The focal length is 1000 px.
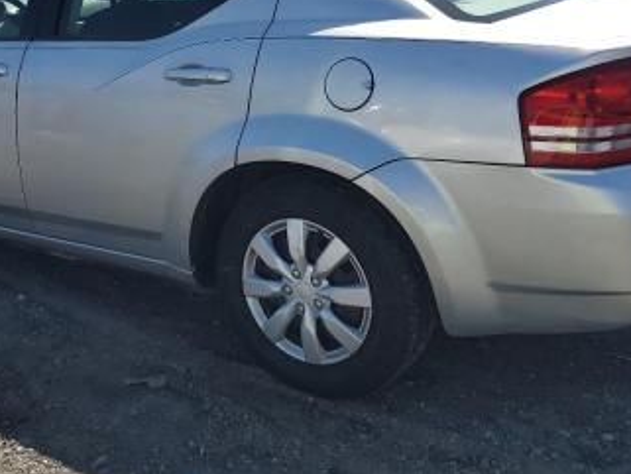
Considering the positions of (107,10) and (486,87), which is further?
(107,10)

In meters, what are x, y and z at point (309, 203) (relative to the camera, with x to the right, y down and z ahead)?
(-0.02, -0.11, 3.26)

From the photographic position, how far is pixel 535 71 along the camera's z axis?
9.56ft

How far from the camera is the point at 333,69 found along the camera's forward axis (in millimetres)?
3153

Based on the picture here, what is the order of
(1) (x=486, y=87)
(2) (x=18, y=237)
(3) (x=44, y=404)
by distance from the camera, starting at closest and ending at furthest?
1. (1) (x=486, y=87)
2. (3) (x=44, y=404)
3. (2) (x=18, y=237)

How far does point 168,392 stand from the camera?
3.57 m

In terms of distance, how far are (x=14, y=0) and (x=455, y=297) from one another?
2.22 meters

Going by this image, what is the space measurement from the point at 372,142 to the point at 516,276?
0.58 m

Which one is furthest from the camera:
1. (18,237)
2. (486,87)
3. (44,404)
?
(18,237)

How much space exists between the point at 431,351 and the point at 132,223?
1.22m

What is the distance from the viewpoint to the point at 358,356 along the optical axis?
335 centimetres

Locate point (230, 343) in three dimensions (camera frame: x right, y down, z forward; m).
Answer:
(-0.33, 0.41, 3.91)

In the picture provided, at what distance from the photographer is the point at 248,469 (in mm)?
3142

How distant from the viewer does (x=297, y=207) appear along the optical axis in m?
3.29

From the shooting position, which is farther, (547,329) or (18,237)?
(18,237)

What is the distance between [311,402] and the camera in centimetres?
348

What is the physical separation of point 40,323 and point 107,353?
407 mm

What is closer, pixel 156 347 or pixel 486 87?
pixel 486 87

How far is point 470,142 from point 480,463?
987mm

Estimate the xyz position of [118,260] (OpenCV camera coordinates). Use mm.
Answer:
(-765, 94, 3850)

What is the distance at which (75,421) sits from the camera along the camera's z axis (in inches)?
133

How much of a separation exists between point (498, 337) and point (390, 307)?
34.9 inches

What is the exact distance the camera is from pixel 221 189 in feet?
11.4
